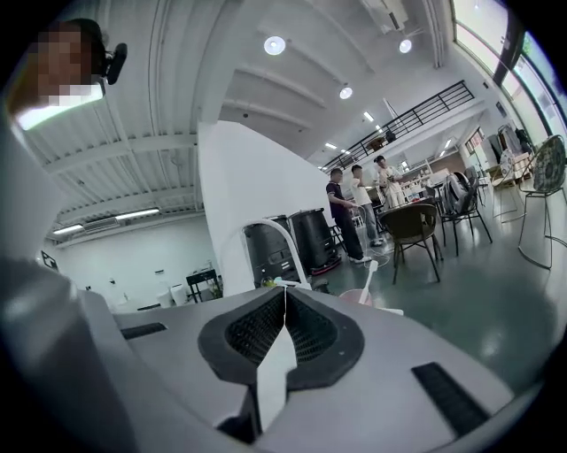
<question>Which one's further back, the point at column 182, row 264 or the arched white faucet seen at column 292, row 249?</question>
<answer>The point at column 182, row 264</answer>
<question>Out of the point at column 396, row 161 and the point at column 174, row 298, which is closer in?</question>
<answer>The point at column 174, row 298</answer>
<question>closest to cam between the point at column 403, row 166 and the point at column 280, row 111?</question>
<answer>The point at column 403, row 166</answer>
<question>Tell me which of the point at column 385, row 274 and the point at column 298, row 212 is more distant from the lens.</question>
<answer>The point at column 298, row 212</answer>
